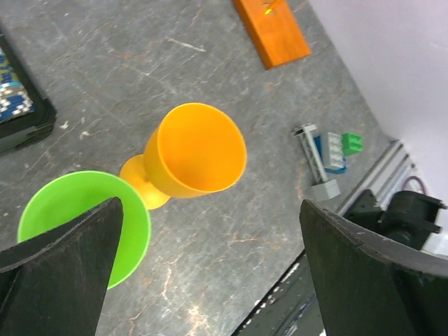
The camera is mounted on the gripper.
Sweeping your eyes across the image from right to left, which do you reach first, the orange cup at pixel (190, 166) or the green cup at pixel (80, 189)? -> the orange cup
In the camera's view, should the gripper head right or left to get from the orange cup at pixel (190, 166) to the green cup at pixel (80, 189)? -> left
